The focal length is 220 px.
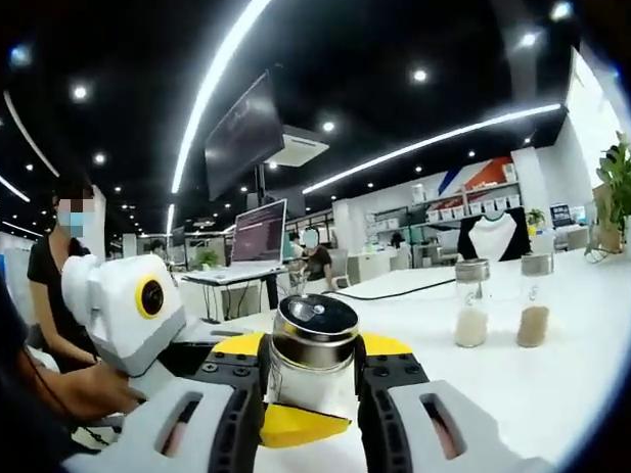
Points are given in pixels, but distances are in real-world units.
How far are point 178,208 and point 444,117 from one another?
6.724 metres

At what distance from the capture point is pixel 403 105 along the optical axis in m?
2.705

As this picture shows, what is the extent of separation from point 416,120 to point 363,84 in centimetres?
138.3

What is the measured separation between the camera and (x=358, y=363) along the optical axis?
8.9 cm

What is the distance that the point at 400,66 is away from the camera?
6.206 feet

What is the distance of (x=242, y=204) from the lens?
203.13 inches

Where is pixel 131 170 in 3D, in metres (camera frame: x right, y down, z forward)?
(-3.716, -1.363, 3.029)

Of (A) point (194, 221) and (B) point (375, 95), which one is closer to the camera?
(B) point (375, 95)

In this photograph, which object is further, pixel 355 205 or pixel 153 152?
pixel 355 205

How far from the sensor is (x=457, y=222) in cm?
412.7

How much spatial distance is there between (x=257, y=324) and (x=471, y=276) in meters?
0.464

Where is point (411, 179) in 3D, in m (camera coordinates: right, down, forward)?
(2.561, -1.527, 5.219)

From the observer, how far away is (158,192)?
4282 mm

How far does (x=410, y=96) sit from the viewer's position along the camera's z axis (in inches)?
97.13

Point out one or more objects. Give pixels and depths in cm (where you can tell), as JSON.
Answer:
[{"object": "bottle", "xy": [312, 341], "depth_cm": 8.7}, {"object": "laptop", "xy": [258, 233], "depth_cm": 83.5}, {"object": "seated person", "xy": [61, 289]}]

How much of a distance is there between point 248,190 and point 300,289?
3.639 metres

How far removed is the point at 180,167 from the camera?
3.102 meters

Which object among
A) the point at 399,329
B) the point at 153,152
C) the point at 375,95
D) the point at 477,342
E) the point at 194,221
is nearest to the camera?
the point at 477,342
